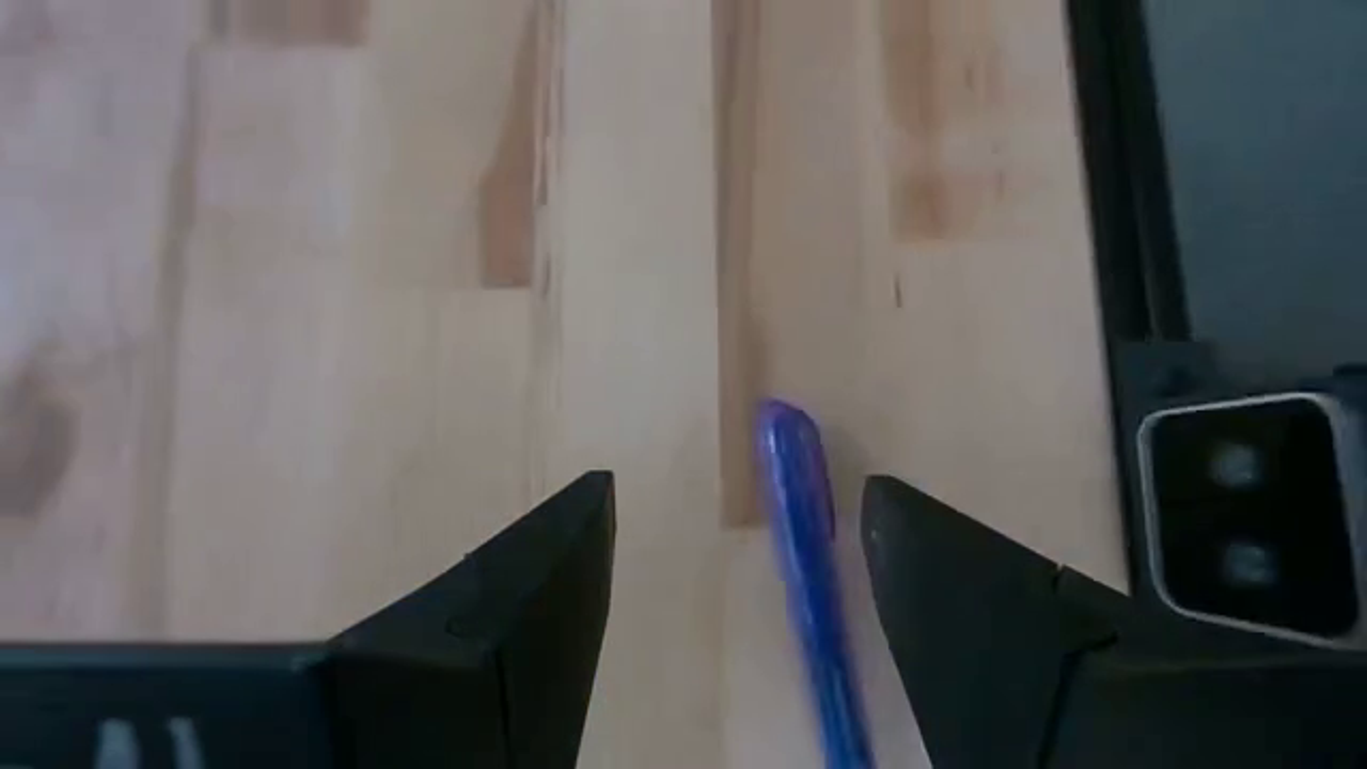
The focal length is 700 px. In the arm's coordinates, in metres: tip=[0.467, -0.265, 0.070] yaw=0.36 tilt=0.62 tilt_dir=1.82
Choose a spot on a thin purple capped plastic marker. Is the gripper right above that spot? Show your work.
Thin purple capped plastic marker: at (802, 543)
Where the gripper would land: (719, 530)
Gap right in the picture ~ 0.017 m
Gap up in the picture ~ -0.003 m
Picture right, in the arm's axes = (cos(yaw), sin(yaw)) = (cos(0.36), sin(0.36)) = (0.936, 0.352)
Picture up, in the arm's axes = (-sin(yaw), cos(yaw)) = (-0.352, 0.936)
Move = gap right * picture right + gap up * picture up = 0.017 * (0.936, 0.352) + (-0.003) * (-0.352, 0.936) = (0.017, 0.003) m
Goal = tip + move = (0.467, -0.265) + (0.017, 0.003) = (0.484, -0.262) m
Distance to move = sqrt(0.017**2 + 0.003**2) = 0.017 m
Lined up (within 0.02 m)? 0.017 < 0.02, so yes
